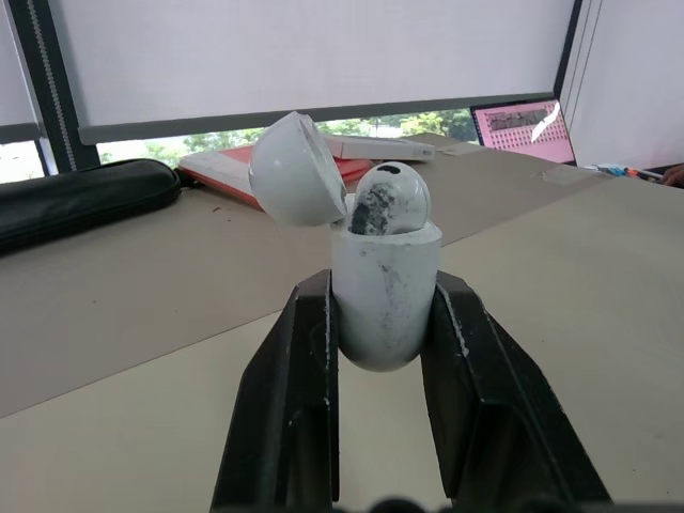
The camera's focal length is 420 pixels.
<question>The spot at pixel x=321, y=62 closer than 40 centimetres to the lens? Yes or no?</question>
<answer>No.</answer>
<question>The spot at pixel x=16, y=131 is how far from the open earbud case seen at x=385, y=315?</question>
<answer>82 centimetres.</answer>
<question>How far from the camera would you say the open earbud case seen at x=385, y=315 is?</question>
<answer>8 centimetres.</answer>
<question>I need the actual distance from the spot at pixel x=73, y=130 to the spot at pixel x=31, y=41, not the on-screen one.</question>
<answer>13 centimetres.</answer>
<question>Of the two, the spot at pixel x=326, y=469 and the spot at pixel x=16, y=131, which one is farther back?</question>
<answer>The spot at pixel x=16, y=131.</answer>
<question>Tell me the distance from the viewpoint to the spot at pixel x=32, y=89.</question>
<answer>59 centimetres.</answer>
